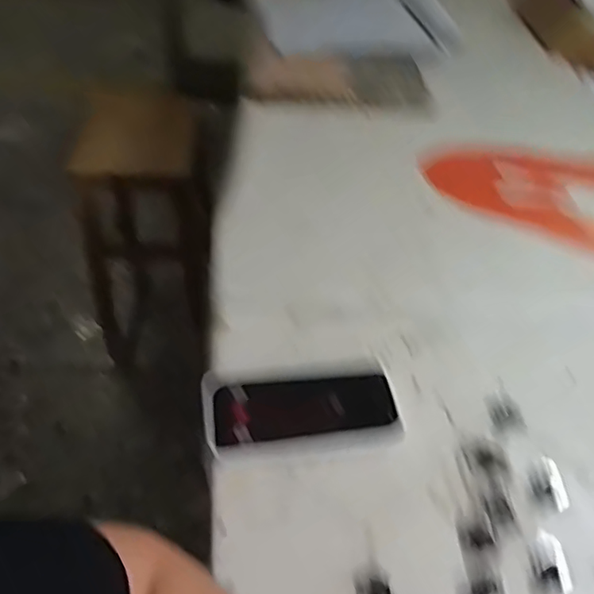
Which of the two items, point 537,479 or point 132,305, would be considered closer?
point 537,479

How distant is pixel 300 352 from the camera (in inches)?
21.91

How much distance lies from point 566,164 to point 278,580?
69.4cm

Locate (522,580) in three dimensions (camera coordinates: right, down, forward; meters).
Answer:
(0.166, 0.208, 0.430)

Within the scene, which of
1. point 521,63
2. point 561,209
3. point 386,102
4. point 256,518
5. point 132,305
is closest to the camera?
point 256,518

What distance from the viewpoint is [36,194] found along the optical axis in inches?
78.10

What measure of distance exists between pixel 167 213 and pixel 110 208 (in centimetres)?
12.9

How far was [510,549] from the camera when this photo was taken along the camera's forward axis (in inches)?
17.52

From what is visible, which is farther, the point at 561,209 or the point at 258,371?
the point at 561,209

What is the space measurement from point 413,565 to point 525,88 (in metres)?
0.893

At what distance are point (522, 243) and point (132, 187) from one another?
2.955 ft

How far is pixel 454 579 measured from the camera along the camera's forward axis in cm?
42.5

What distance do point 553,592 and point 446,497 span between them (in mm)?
96

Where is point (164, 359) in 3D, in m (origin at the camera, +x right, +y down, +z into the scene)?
(-0.317, 0.150, 1.403)

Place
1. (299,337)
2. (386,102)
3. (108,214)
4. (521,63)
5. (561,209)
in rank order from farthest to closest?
(108,214) → (521,63) → (386,102) → (561,209) → (299,337)

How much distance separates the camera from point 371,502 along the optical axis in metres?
0.461

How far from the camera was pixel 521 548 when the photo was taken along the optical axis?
17.60 inches

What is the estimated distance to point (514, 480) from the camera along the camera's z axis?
0.485 metres

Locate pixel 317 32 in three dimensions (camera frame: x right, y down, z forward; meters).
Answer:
(0.038, -0.501, 1.107)

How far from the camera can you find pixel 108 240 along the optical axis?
1.383m

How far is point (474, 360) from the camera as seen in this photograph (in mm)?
564

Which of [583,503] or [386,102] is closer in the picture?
[583,503]

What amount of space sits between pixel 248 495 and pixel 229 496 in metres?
0.015
